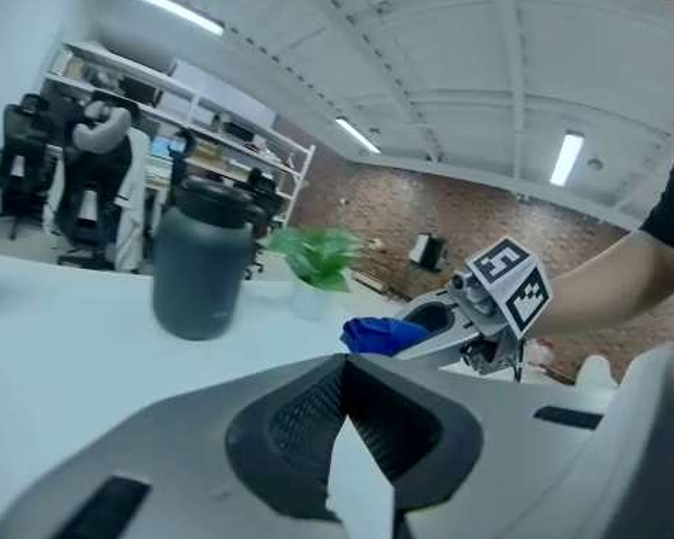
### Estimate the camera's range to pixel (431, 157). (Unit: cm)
About 351.1 centimetres from the camera.

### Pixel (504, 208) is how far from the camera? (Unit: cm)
Estimated at 293.1 centimetres.

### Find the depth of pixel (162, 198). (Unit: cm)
Roughly 151.3 centimetres.

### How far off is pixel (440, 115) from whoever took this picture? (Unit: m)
Looks like 2.438 metres.

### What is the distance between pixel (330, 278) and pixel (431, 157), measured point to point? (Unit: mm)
It's about 4153 millimetres.

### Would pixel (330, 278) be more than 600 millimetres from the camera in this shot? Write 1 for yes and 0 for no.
0

